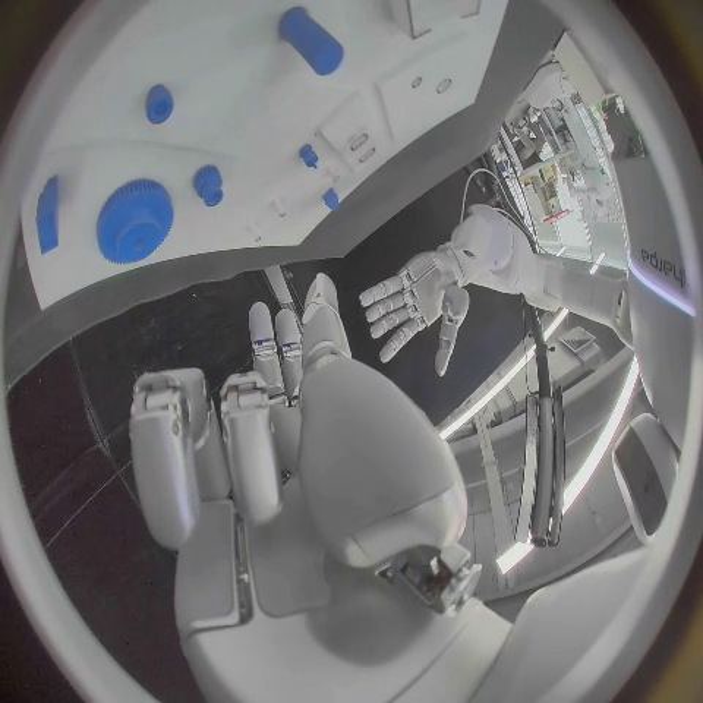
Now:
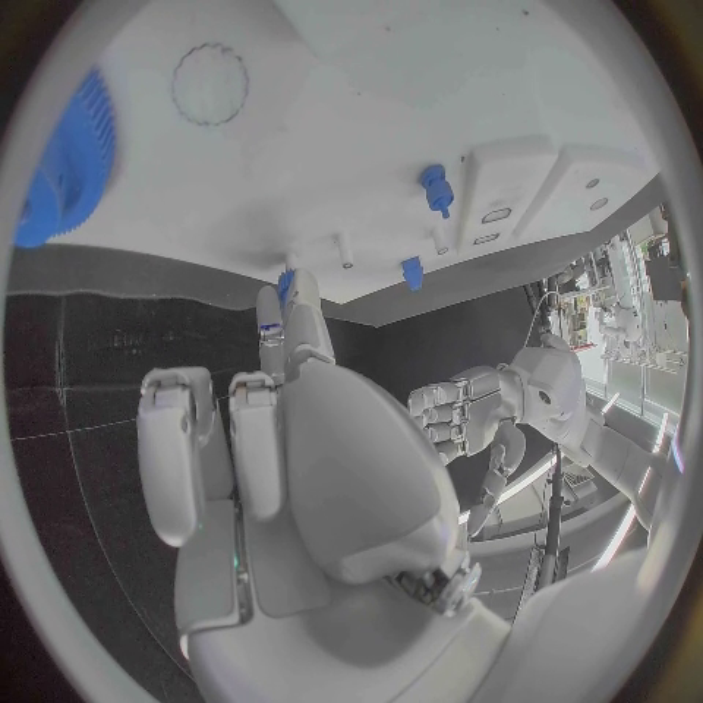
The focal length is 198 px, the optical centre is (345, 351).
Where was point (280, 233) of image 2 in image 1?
[237, 223]
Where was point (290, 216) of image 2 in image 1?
[239, 212]
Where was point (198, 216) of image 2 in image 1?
[193, 236]
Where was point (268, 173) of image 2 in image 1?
[223, 201]
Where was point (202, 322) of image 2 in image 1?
[195, 325]
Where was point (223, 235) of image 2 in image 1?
[207, 240]
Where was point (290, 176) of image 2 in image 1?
[233, 196]
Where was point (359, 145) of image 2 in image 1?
[259, 166]
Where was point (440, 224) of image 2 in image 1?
[329, 166]
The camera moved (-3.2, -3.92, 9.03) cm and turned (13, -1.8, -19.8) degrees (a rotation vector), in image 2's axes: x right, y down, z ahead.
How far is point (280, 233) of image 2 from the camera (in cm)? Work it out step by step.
In image 1: (237, 223)
Lens distortion: too large to triangulate
Depth ≈ 10.8 cm
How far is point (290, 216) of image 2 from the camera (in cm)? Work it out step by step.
In image 1: (239, 212)
Lens distortion: too large to triangulate
Depth ≈ 9.7 cm
